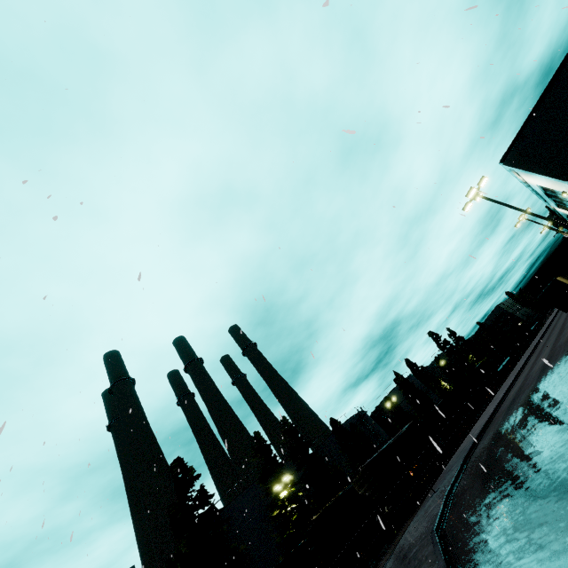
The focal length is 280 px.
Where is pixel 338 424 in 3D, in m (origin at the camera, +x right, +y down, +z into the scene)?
(8.98, 23.14, 46.72)

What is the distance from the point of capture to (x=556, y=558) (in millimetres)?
5770

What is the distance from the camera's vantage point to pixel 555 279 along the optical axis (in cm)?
3039

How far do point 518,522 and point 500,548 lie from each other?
94cm

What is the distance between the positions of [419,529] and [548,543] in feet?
48.1

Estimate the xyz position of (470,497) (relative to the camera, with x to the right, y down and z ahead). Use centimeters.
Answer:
(949, 1084, 1443)

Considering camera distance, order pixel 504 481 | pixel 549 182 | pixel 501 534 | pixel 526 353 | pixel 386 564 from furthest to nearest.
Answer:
pixel 526 353 > pixel 386 564 > pixel 549 182 > pixel 504 481 > pixel 501 534

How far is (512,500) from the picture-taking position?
979 centimetres

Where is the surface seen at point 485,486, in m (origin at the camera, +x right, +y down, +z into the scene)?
(9.72, 9.80, 13.73)

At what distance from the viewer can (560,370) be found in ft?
61.1

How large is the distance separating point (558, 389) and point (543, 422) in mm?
3688

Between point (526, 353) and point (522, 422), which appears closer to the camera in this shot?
point (522, 422)

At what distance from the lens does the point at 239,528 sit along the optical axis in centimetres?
3350

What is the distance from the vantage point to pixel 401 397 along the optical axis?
64250 millimetres

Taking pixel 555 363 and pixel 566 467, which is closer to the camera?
pixel 566 467

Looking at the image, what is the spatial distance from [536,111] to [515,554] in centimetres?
1736

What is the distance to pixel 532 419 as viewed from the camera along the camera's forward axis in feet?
51.1

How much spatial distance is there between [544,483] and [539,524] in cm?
209

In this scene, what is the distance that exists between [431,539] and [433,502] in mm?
8407

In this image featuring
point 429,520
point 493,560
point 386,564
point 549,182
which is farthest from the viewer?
point 386,564

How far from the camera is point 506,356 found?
56.8 meters

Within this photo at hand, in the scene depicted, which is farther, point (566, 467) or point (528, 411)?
point (528, 411)

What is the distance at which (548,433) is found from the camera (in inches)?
464
